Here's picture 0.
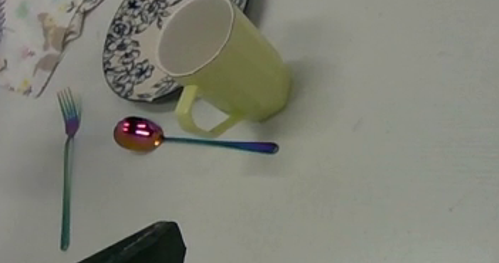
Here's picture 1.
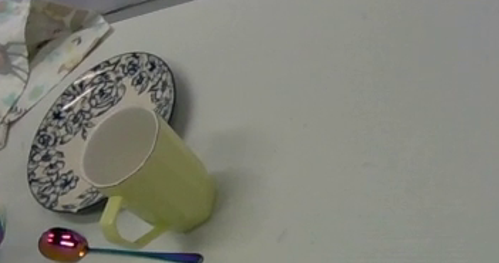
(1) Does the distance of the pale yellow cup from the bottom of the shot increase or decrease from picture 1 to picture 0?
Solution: increase
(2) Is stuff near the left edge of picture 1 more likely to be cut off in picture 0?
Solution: no
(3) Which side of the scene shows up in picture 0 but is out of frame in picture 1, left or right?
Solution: left
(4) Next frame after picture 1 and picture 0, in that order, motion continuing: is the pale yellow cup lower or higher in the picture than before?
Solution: higher
